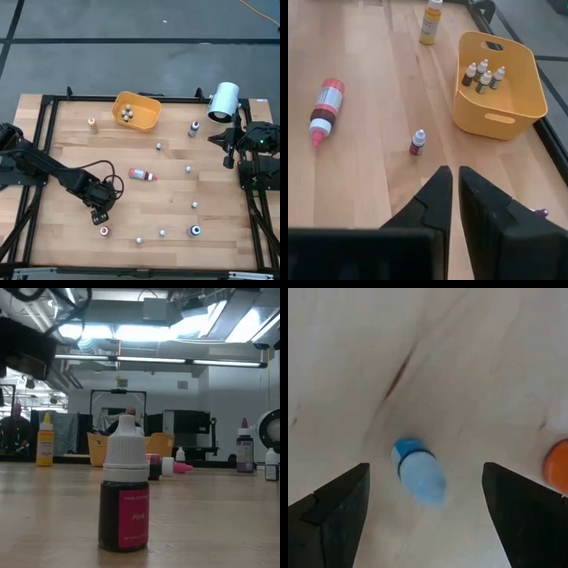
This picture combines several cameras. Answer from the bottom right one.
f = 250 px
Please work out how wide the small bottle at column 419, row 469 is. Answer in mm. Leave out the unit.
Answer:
18
